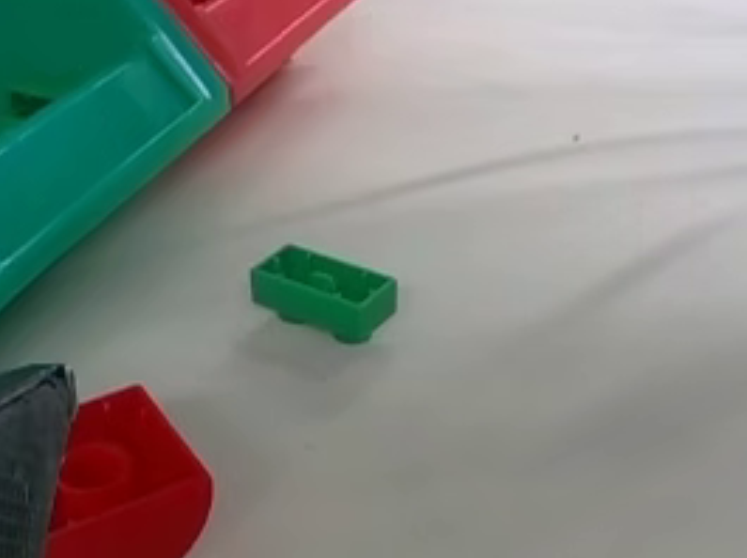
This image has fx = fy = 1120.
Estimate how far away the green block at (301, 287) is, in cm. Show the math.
True size ≈ 3.5 cm
Opposite edges: (252, 272), (391, 317)
Apparent size = √((391 − 252)² + (317 − 272)²) = 146 px
Distance from the camera = focal length × true size / apparent size = 1120 × 3.5 / 146 = 26.8 cm
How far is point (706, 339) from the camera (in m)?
0.252
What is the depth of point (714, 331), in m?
0.254
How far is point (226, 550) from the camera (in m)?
0.200
